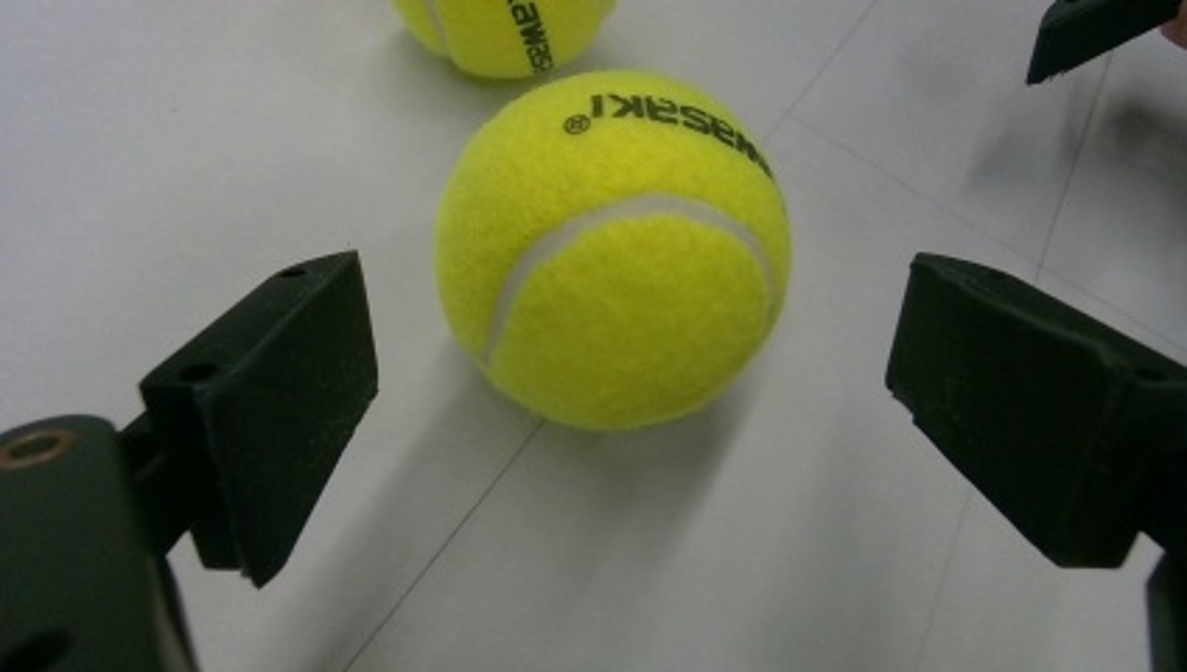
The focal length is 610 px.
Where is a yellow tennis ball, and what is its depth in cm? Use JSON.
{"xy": [617, 231], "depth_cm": 8.6}
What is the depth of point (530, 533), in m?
0.120
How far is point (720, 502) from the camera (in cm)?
13.1
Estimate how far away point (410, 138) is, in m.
0.166
